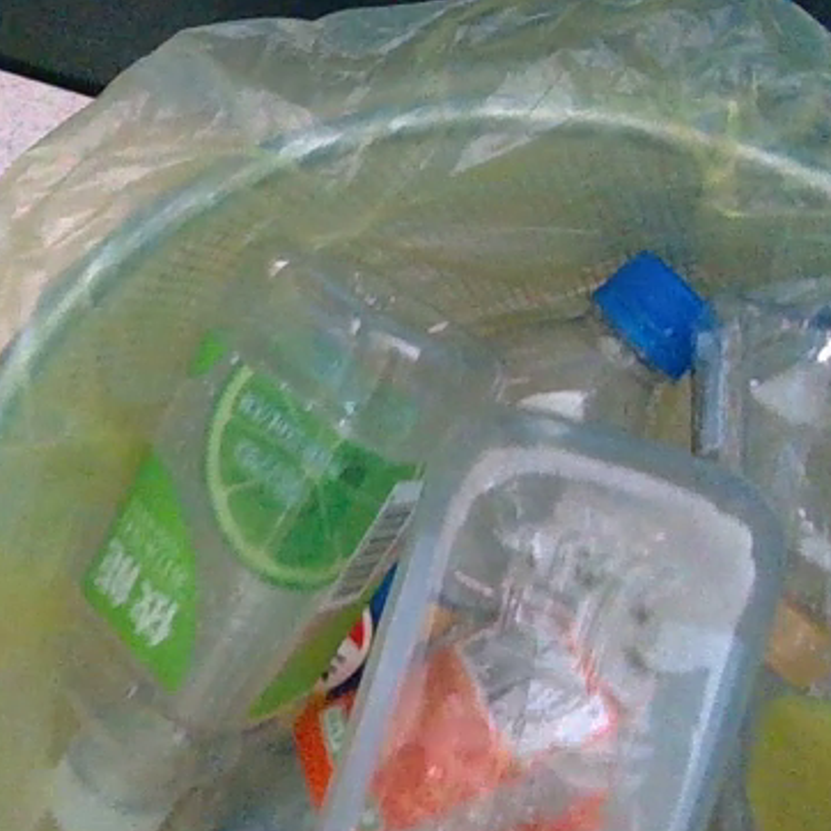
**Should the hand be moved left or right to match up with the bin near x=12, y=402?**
left

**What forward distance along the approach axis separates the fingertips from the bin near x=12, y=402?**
2.7 in

